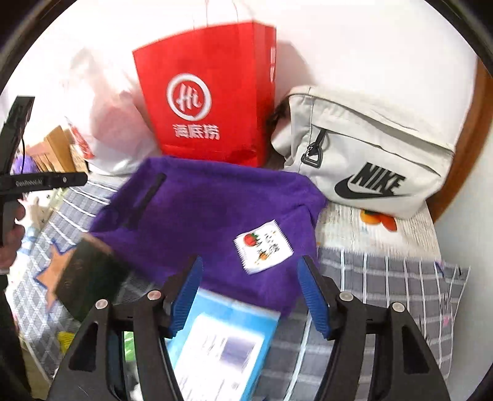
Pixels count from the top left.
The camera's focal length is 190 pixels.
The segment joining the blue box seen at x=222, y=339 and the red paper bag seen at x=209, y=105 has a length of 31 centimeters.
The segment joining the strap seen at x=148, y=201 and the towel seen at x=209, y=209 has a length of 13 centimeters.
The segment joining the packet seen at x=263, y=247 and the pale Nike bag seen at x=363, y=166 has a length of 19 centimeters.
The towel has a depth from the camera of 31 centimeters.
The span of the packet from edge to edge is 7 centimeters.
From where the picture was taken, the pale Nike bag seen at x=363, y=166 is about 24 centimeters away.
